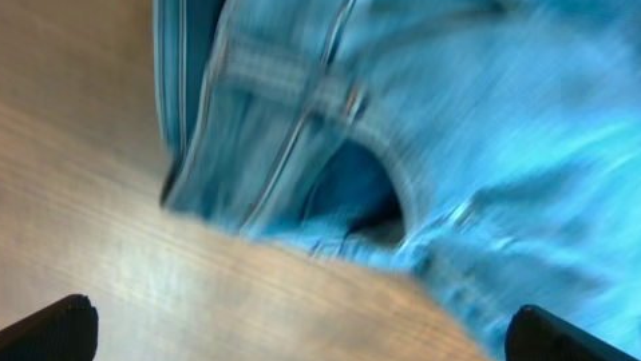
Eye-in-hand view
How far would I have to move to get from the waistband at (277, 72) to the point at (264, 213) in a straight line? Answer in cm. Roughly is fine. 7
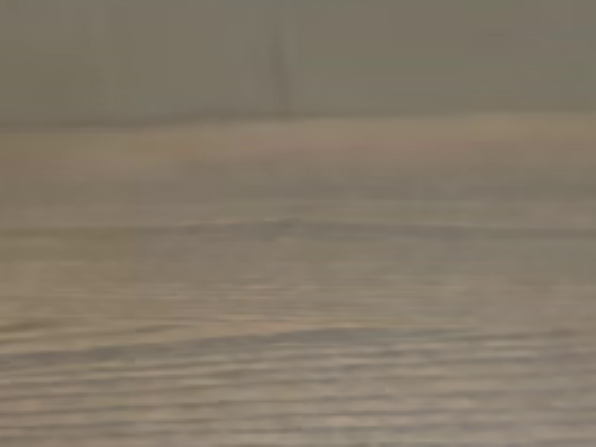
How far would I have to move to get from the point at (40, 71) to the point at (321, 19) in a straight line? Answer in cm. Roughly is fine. 23
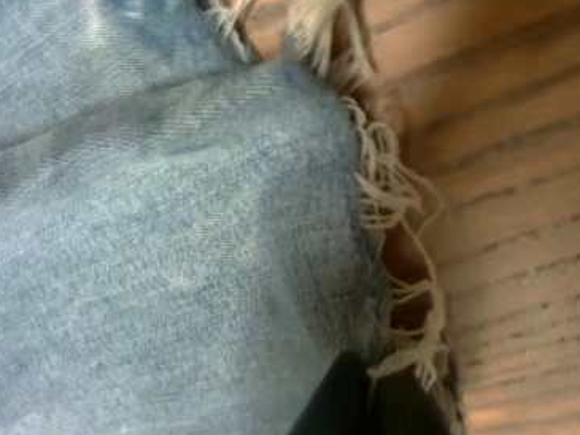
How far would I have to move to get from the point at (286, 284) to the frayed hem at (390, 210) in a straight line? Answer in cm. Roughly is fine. 3
